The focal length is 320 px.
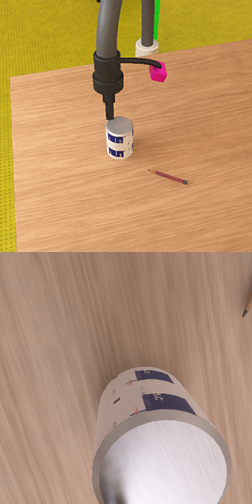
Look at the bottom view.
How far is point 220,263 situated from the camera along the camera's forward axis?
0.244 meters

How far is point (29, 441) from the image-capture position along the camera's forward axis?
0.889 feet

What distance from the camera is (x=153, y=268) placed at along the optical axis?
0.243 m

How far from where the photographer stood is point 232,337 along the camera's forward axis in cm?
25.7

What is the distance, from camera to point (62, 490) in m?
0.284

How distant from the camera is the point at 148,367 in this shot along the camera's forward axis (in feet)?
0.830

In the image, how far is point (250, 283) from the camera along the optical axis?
0.248m

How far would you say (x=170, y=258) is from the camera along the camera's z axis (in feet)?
0.792
